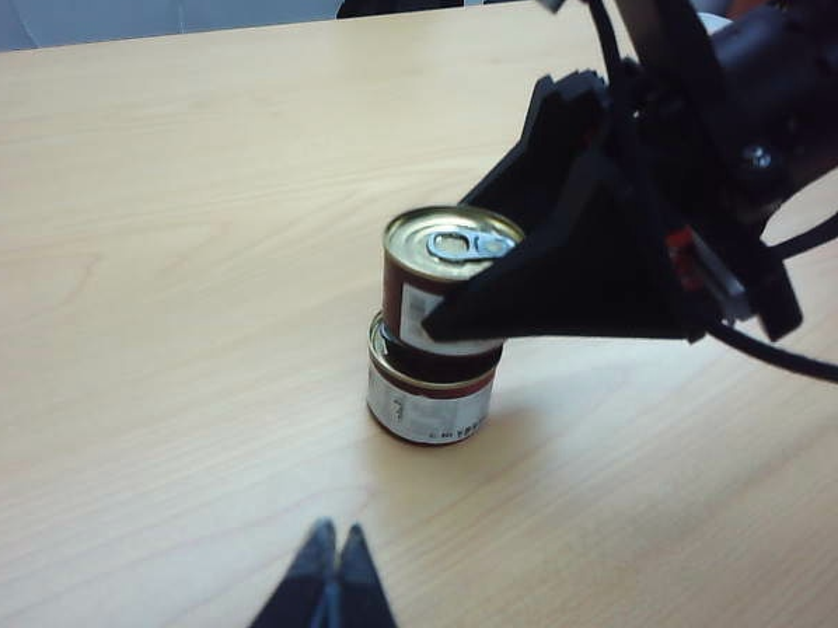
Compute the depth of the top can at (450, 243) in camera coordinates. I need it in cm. Roughly 23.4 cm.
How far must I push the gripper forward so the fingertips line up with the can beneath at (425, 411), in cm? Roughly 12.8 cm.
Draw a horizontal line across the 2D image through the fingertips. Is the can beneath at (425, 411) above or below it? Above.
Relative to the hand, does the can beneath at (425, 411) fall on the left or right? Right.
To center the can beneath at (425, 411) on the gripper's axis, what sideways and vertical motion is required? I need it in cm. Right: 1.7 cm, then down: 8.0 cm.
